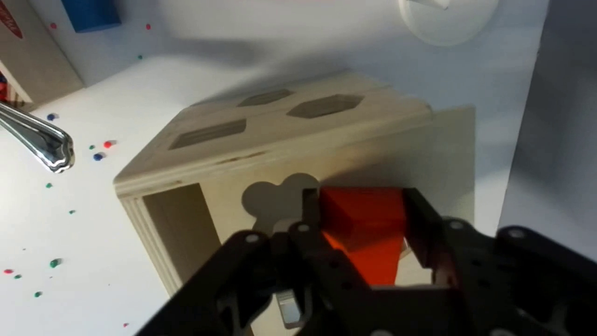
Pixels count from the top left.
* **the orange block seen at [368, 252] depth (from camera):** 146 mm
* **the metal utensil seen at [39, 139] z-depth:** 191 mm
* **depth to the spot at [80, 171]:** 280 mm
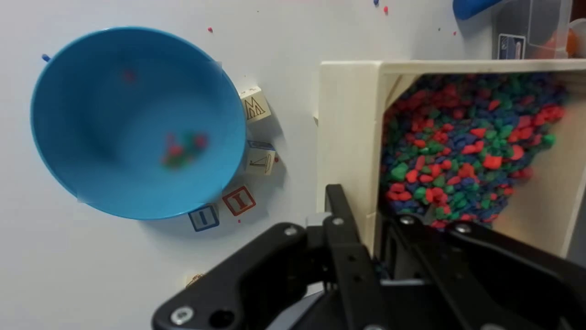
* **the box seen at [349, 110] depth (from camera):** 152 mm
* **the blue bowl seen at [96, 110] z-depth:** 336 mm
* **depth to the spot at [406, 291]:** 93 mm
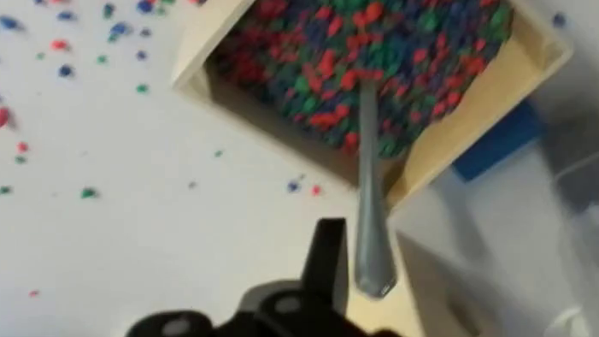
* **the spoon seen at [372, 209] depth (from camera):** 323 mm
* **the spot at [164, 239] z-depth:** 417 mm
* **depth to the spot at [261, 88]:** 314 mm
